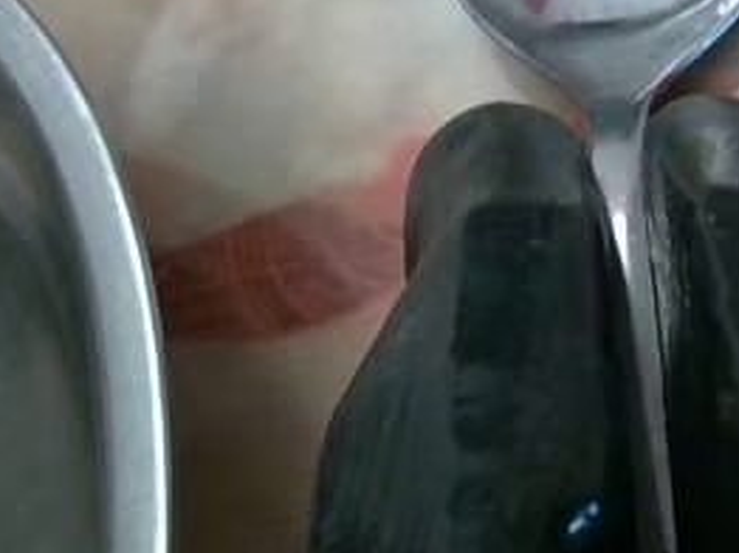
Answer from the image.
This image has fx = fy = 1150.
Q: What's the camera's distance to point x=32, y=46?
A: 0.103 meters
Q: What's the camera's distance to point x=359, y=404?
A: 0.066 meters
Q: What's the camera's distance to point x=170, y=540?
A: 0.072 meters
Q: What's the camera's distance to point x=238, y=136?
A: 0.128 meters
